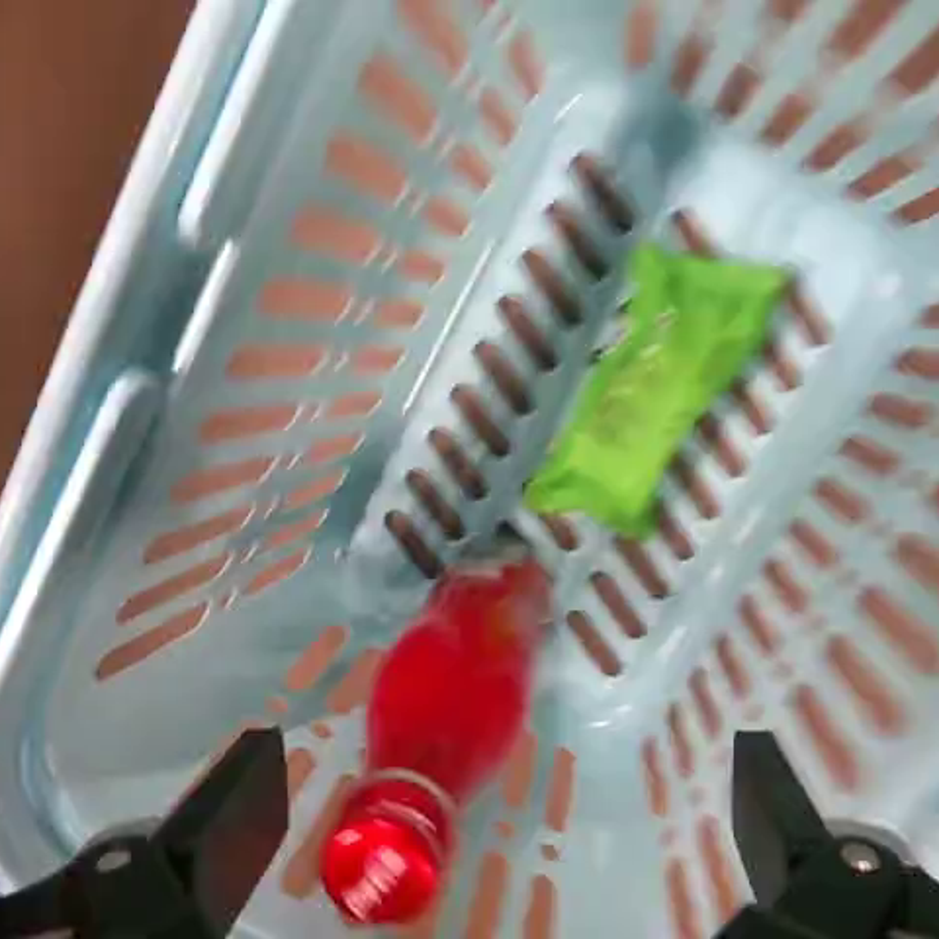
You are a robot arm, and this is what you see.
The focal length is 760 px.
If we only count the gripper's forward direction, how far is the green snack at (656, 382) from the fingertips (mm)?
approximately 145 millimeters

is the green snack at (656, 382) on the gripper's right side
yes

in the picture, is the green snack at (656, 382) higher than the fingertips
yes

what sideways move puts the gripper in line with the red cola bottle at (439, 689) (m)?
left 0.025 meters

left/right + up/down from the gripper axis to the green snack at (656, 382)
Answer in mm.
right 46 millimeters / up 73 millimeters

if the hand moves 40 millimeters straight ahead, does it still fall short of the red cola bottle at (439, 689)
yes

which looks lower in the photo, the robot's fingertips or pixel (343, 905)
pixel (343, 905)

